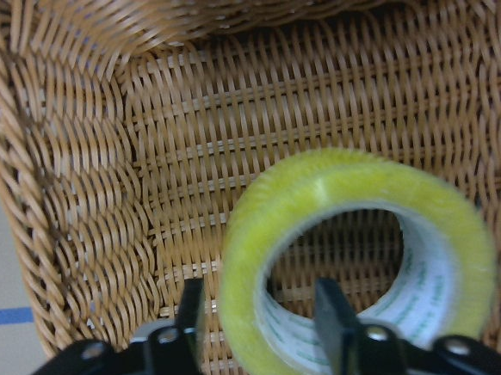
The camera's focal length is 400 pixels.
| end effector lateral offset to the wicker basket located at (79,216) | 78 mm left. |
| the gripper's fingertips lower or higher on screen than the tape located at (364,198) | Lower. |
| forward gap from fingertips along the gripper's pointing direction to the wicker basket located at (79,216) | 20 mm. |
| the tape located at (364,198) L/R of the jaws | Right. |
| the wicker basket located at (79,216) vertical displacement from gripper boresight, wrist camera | 30 mm up. |
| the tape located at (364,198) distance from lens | 146 mm. |
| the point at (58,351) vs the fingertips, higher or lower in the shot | Lower. |
